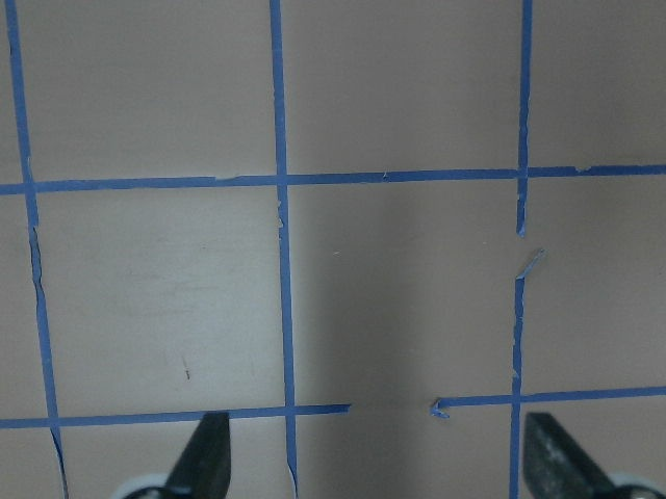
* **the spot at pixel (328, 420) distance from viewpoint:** 0.51 m.
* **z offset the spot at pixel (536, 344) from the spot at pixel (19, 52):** 0.07 m.
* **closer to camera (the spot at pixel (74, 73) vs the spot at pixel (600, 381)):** The spot at pixel (74, 73).
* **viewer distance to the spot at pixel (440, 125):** 0.47 m.
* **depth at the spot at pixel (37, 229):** 0.46 m.
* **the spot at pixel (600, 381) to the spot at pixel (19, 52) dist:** 0.67 m.
